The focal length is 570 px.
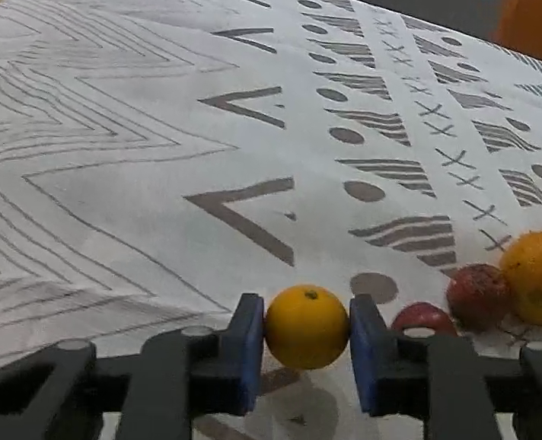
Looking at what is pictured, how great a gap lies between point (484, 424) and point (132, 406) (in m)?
0.050

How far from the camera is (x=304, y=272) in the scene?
0.208 meters

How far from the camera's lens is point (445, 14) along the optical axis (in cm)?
162.4

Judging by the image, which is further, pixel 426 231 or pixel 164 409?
pixel 426 231

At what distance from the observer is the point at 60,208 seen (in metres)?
0.197

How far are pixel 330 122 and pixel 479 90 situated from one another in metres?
0.152

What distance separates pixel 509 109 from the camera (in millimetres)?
356

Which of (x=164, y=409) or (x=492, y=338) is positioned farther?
(x=492, y=338)

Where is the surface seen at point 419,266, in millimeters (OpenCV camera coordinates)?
(59, 19, 222)

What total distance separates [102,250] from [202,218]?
0.041 meters

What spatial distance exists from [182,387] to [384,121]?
0.813 feet

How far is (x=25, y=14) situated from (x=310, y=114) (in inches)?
7.22

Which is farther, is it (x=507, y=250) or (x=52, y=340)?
(x=507, y=250)

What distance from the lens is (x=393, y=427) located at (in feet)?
0.551

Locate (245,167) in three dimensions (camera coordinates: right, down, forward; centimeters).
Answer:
(-1.1, -2.2, 24.0)

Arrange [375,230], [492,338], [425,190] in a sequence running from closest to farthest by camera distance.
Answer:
[492,338]
[375,230]
[425,190]

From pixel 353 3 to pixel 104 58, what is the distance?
24.6 cm

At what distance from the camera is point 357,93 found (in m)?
0.326

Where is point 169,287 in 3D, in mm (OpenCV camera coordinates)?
(-34, 22, 185)

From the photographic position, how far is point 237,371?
101 mm

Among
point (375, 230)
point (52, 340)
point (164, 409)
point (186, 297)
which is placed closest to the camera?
point (164, 409)

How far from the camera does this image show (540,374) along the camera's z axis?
0.084 metres

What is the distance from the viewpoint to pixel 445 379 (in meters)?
0.086
